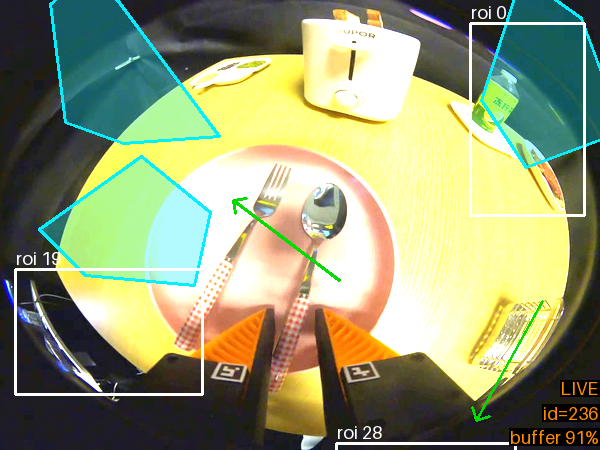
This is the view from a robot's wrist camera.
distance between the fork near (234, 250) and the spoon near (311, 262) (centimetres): 6
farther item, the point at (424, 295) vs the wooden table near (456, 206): wooden table near (456, 206)
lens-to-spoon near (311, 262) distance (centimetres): 16
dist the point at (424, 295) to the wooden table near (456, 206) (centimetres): 12
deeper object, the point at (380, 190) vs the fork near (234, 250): point at (380, 190)
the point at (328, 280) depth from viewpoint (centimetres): 15
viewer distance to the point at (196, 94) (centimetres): 30
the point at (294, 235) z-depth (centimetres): 17
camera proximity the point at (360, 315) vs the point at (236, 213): point at (360, 315)
